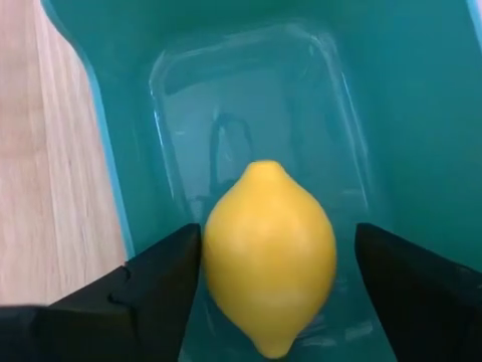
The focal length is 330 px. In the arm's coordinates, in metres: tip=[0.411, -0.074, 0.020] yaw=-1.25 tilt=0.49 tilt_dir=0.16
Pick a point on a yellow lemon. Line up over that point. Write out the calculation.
Yellow lemon: at (269, 255)
Spot straight below the gripper: (281, 240)
Offset right in the image ≈ -0.007 m
Offset up in the image ≈ -0.003 m
Image right, in the arm's axes = (cos(yaw), sin(yaw)) = (cos(-1.25), sin(-1.25)) = (0.315, -0.949)
Image up, in the arm's axes = (-sin(yaw), cos(yaw)) = (0.949, 0.315)
Move = offset right · image right + offset up · image up = -0.007 · (0.315, -0.949) + (-0.003) · (0.949, 0.315) = (-0.005, 0.006) m
Goal = tip + move = (0.411, -0.074) + (-0.005, 0.006) = (0.406, -0.068) m
Length of the move = √((-0.005)² + 0.006²) = 0.008 m
Already lined up (within 0.02 m)? 0.008 < 0.02, so yes
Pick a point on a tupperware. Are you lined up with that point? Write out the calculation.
Tupperware: at (410, 120)
Spot straight below the gripper: (281, 240)
Offset right in the image ≈ 0.042 m
Offset up in the image ≈ 0.040 m
Image right, in the arm's axes = (cos(yaw), sin(yaw)) = (cos(-1.25), sin(-1.25)) = (0.315, -0.949)
Image up, in the arm's axes = (-sin(yaw), cos(yaw)) = (0.949, 0.315)
Move = offset right · image right + offset up · image up = 0.042 · (0.315, -0.949) + 0.040 · (0.949, 0.315) = (0.051, -0.027) m
Goal = tip + move = (0.411, -0.074) + (0.051, -0.027) = (0.462, -0.101) m
Length of the move = √(0.051² + (-0.027)²) = 0.058 m
Lined up (within 0.02 m)? 0.058 ≥ 0.02, so no
